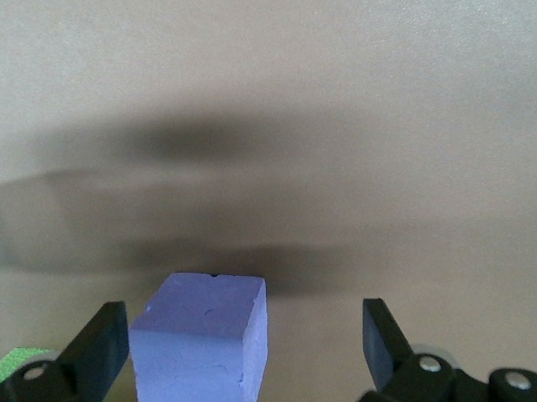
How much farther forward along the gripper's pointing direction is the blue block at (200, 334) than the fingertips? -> About 2.8 cm
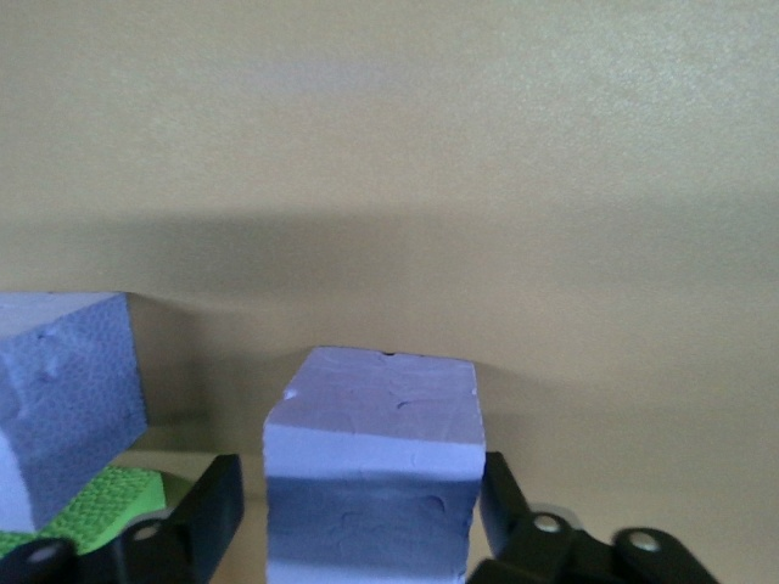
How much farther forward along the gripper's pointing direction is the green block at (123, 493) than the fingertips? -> About 2.4 cm
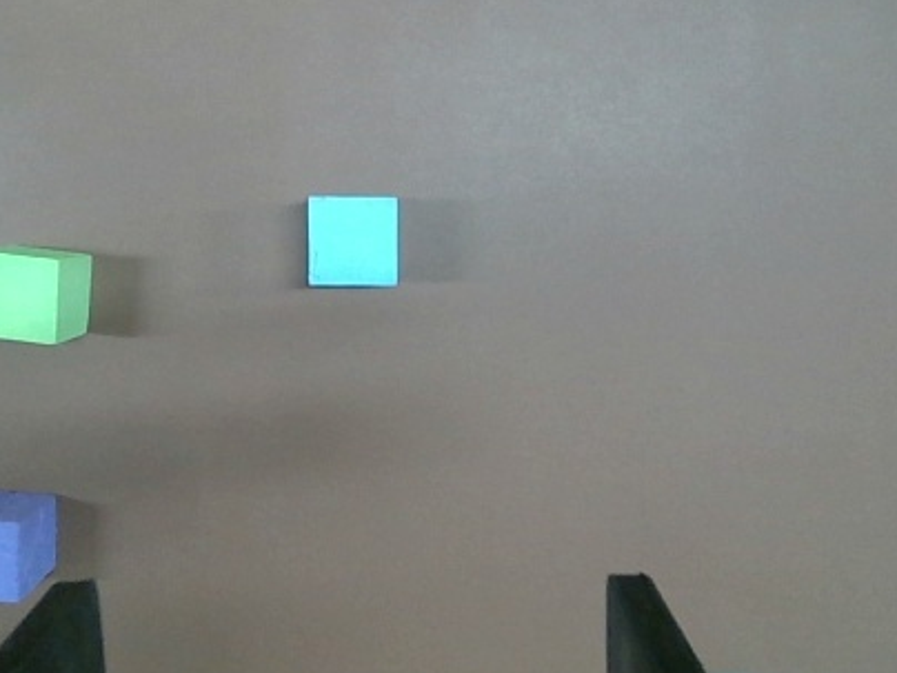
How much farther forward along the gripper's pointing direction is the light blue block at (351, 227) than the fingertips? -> About 41.0 cm
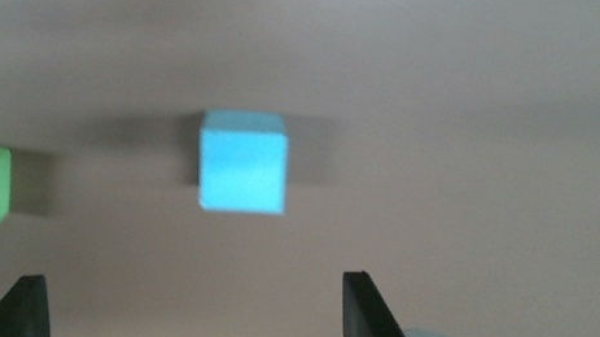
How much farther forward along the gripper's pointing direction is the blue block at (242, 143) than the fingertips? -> About 18.9 cm
